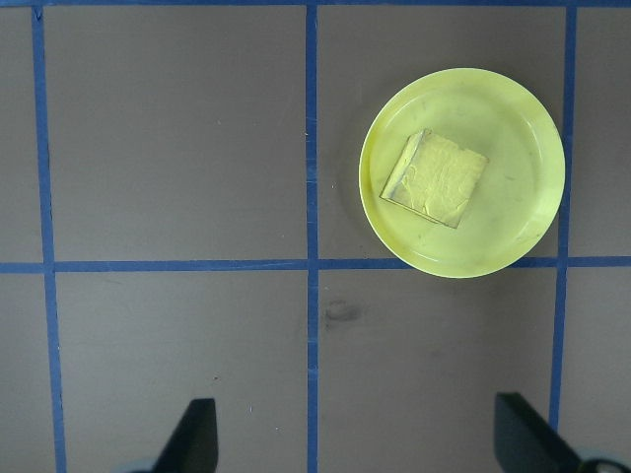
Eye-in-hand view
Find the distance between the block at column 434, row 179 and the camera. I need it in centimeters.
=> 37 centimeters
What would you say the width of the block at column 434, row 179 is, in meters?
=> 0.06 meters
